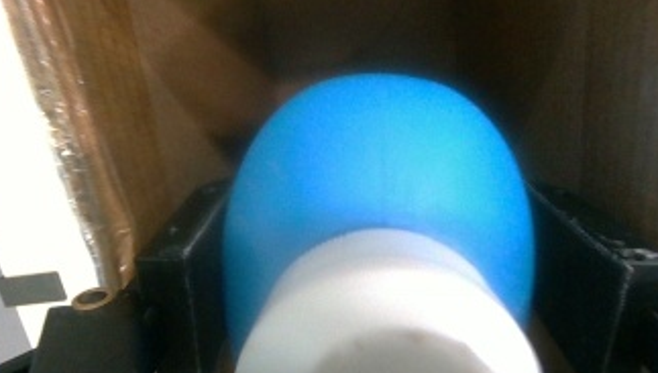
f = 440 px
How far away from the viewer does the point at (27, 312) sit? Maybe 300 mm.
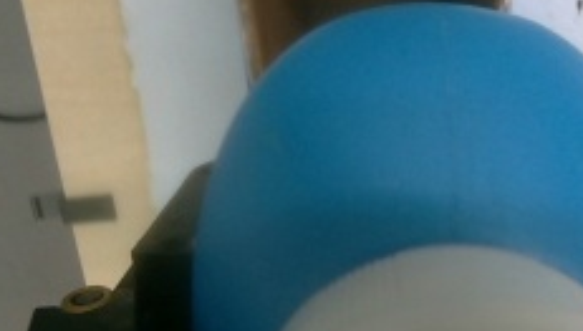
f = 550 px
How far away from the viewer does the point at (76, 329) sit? Maybe 80 mm.
